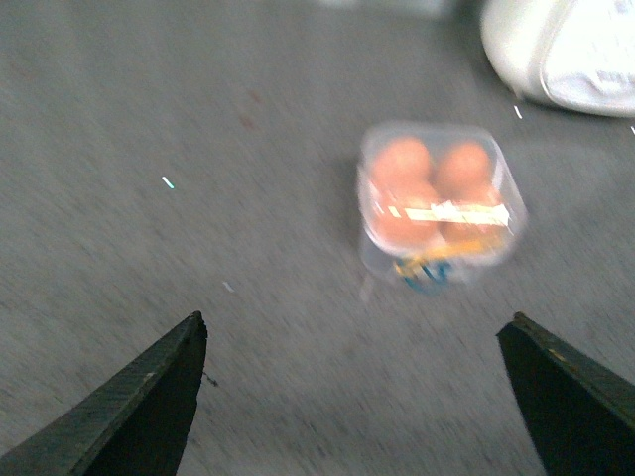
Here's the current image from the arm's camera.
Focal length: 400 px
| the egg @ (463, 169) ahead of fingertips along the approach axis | 18.3 cm |
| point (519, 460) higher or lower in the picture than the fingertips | lower |
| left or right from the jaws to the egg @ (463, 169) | right |
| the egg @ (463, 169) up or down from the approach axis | down |
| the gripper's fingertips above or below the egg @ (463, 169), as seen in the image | below |
